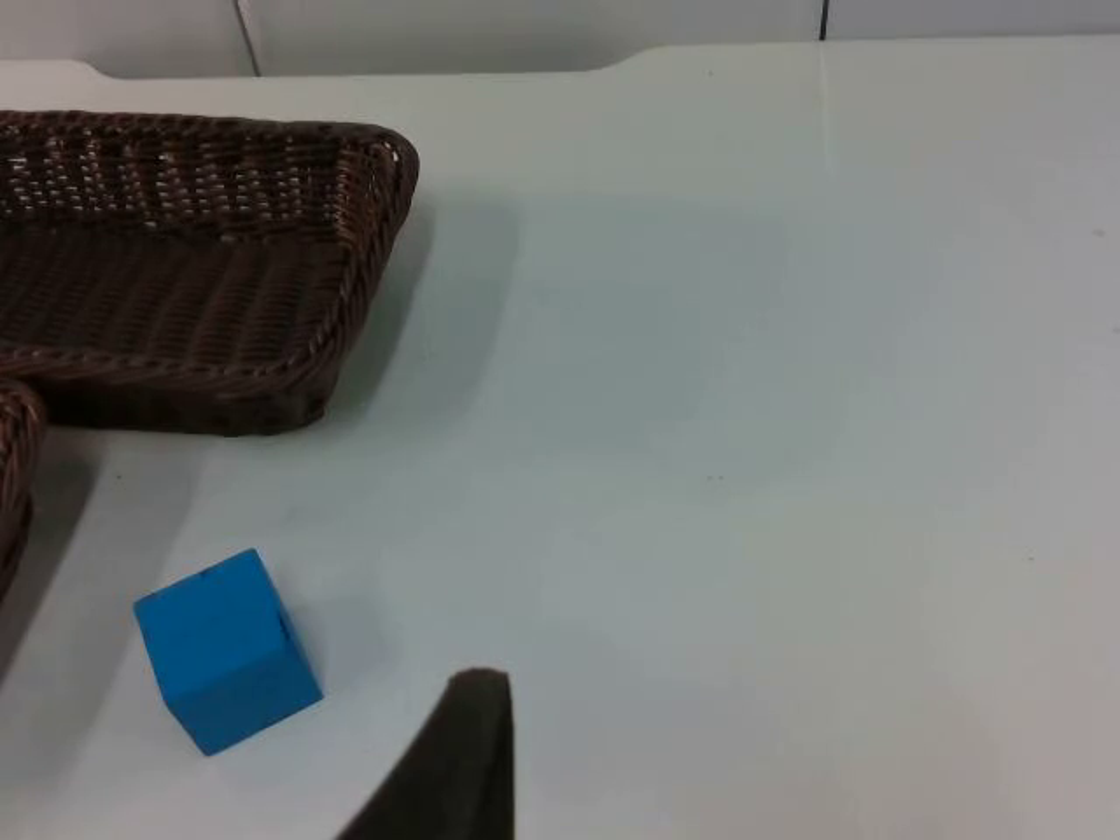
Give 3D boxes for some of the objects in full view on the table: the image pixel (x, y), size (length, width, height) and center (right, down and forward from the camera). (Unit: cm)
blue cube: [228, 660], [5.0, 4.9, 5.0], [-12.6, 9.3, 41.4] cm

